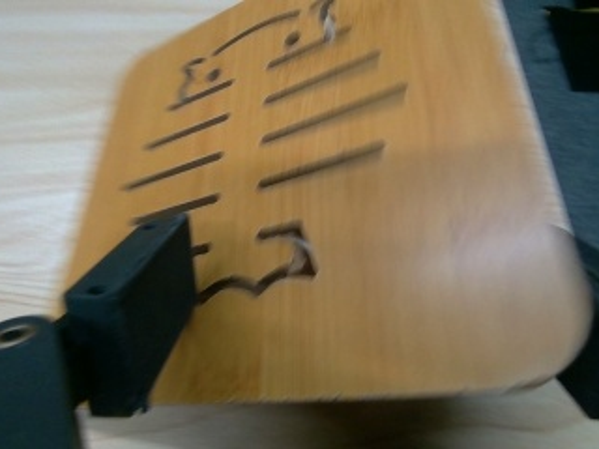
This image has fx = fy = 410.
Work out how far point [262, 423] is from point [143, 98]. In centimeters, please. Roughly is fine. Close to 14 centimeters.
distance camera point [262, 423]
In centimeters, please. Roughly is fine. Point [262, 423] sits about 10 centimeters away.
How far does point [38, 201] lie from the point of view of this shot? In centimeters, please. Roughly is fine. 15 centimeters, roughly.
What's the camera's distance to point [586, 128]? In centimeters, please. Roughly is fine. Estimated at 63 centimeters.
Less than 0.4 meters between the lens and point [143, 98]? yes
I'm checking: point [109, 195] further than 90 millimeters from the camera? yes
